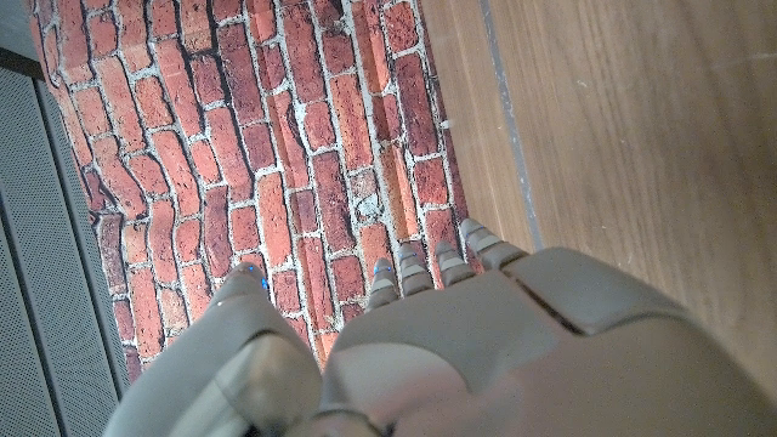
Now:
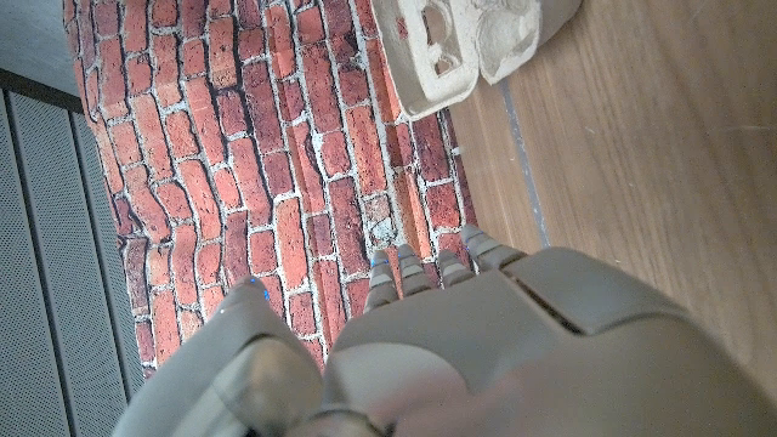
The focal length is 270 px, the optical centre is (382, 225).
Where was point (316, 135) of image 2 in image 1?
[298, 105]
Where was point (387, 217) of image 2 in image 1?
[374, 193]
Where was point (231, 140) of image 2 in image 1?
[207, 109]
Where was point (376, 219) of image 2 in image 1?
[362, 194]
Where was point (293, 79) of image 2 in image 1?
[273, 44]
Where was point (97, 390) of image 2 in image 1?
[79, 366]
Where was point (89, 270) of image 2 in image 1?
[65, 249]
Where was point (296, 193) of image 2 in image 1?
[279, 167]
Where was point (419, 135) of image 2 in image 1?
[407, 107]
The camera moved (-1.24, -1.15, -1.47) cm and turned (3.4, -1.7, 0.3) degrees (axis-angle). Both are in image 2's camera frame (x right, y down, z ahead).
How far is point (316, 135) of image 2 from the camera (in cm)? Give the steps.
Match in image 1: (298, 105)
Lens distortion: small, but non-square pixels can throw off triangulation
Estimated depth ≈ 59.5 cm
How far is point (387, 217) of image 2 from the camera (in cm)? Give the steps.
Match in image 1: (374, 193)
Lens distortion: small
With the camera's turn undone = (374, 193) rotated by (-3.4, 1.7, -0.3) degrees = (382, 209)
Shift in y = 209 - 217 = -8 px, too small to triangulate
Estimated depth ≈ 56.9 cm
